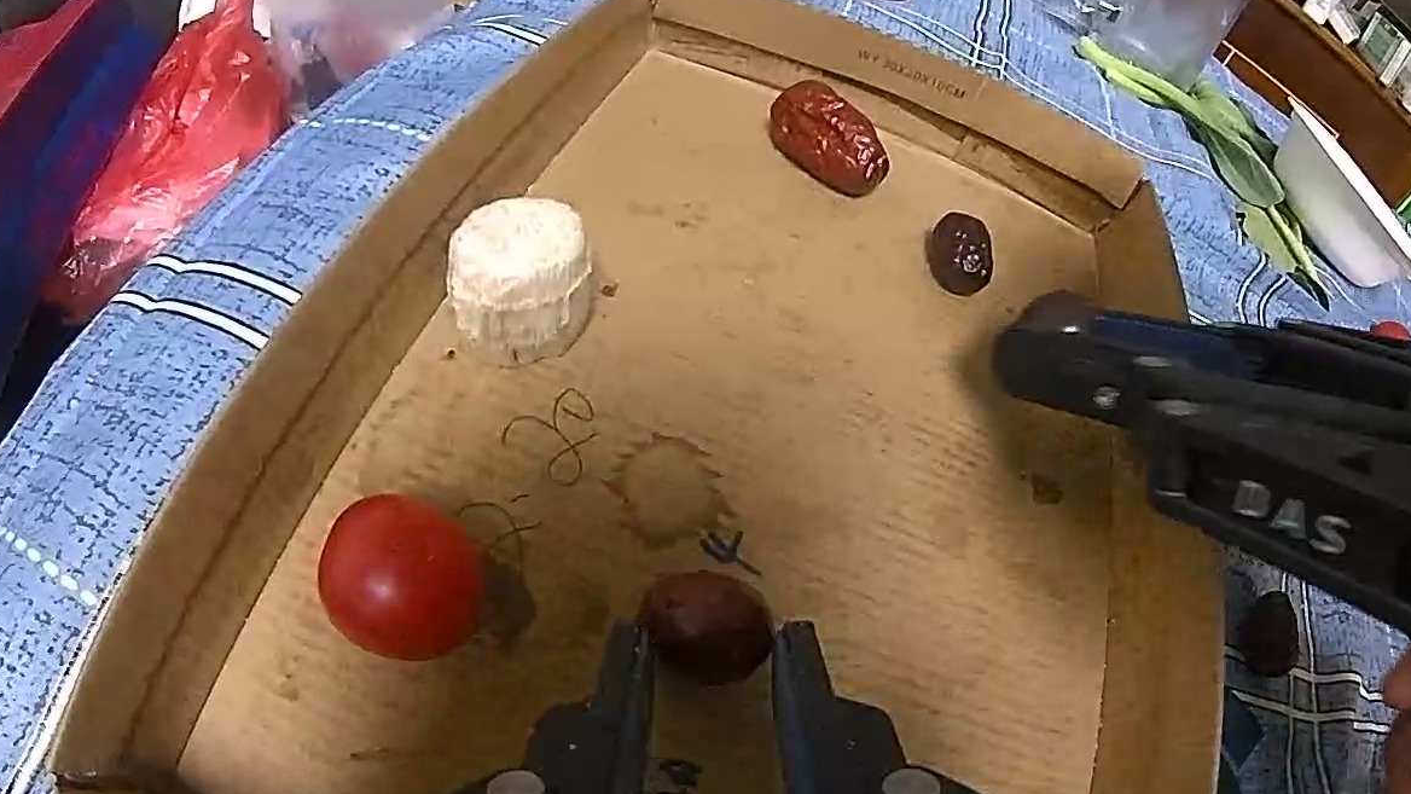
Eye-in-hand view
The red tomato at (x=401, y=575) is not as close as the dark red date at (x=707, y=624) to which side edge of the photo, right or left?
right
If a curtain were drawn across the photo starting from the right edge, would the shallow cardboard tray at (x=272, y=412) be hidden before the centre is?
no
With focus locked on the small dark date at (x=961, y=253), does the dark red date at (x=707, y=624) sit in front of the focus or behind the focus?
in front of the focus
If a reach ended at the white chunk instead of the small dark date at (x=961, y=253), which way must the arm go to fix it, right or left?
right
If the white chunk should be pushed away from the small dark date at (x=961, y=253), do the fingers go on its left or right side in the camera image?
right
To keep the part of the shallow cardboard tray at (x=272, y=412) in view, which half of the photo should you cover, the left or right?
right
